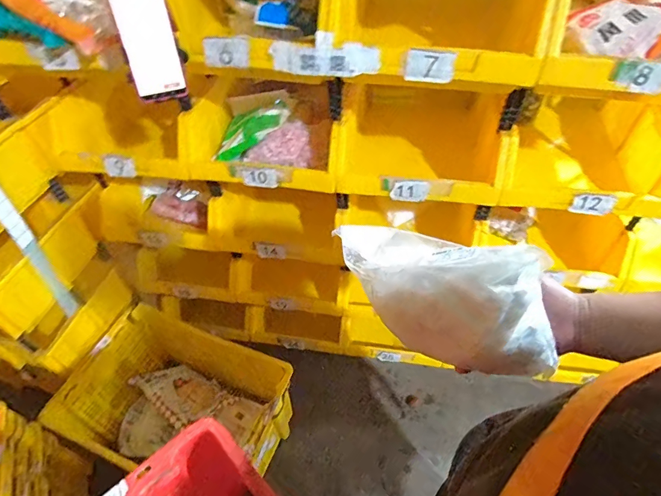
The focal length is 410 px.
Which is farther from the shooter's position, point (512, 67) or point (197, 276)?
point (197, 276)

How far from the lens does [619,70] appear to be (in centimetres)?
62.2

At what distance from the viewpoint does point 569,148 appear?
1.069 meters

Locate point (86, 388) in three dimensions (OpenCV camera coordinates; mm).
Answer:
(-713, 410, 1197)

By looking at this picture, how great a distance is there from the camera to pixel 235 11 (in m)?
0.888

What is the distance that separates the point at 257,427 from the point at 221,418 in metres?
0.313

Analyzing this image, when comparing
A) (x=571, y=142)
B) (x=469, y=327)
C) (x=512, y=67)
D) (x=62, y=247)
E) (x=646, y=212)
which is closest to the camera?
(x=469, y=327)

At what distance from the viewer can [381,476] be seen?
1254 mm

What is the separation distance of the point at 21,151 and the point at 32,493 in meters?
0.826

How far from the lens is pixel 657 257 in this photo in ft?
3.822

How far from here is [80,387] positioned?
117.9cm

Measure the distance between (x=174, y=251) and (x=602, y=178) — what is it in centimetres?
124.0

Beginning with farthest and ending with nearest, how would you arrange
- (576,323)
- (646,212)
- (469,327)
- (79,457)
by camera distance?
1. (79,457)
2. (646,212)
3. (576,323)
4. (469,327)

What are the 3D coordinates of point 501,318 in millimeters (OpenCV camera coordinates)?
(153, 63, 366)

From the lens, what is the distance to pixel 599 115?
3.321ft

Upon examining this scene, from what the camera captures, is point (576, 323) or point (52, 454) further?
point (52, 454)

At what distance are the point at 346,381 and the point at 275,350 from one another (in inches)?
10.77

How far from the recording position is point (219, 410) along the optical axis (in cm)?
132.1

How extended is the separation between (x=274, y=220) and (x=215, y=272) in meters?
0.271

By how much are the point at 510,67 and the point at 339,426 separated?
1146mm

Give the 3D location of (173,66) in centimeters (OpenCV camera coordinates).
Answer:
(-25.1, -29.1, 65.7)

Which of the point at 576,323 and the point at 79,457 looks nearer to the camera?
the point at 576,323

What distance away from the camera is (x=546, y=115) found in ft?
3.548
